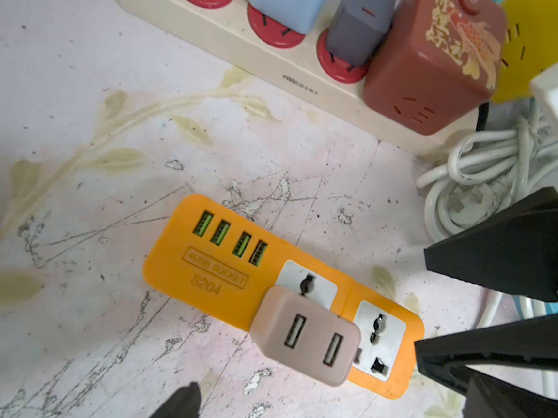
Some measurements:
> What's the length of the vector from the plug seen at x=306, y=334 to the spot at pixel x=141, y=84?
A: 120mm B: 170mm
B
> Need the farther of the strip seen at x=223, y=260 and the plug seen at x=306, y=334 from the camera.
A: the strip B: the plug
A
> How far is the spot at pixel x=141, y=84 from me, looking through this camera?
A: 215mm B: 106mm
A
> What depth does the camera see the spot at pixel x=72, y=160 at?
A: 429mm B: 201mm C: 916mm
B
